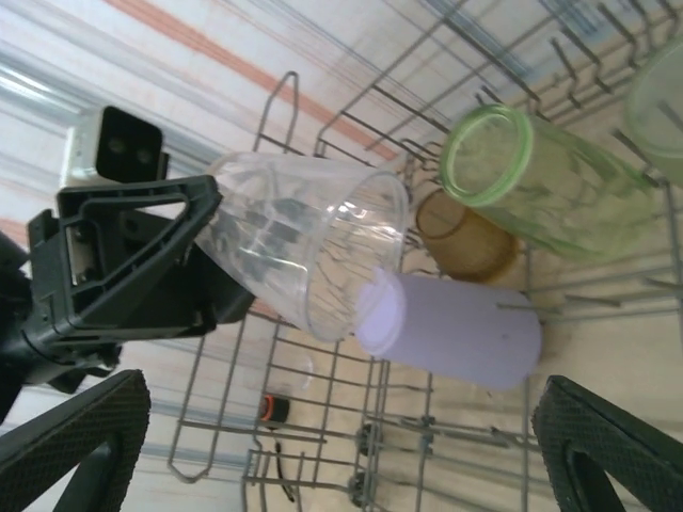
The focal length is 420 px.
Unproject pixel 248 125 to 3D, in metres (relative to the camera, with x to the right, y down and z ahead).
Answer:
(-0.166, -0.234, 0.765)

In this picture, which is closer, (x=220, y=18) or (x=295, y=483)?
(x=295, y=483)

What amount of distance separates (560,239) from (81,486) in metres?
0.28

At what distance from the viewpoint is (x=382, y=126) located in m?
0.69

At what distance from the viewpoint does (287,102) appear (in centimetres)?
68.9

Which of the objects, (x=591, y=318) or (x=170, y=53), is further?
(x=170, y=53)

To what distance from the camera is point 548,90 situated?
1.513 ft

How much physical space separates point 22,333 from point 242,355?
63.7cm

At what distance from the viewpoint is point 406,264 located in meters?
0.57

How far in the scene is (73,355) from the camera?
0.24 m

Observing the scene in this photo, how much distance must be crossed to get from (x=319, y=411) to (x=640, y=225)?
0.50 m

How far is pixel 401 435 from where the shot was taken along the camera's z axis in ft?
1.54

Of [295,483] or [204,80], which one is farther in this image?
[204,80]

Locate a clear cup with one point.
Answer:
(304, 246)

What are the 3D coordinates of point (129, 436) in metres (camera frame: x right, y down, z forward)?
(-0.045, 0.040, 0.090)

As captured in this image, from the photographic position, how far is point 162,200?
0.592ft

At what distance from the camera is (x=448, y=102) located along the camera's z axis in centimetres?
60.4

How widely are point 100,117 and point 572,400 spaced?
0.808 feet
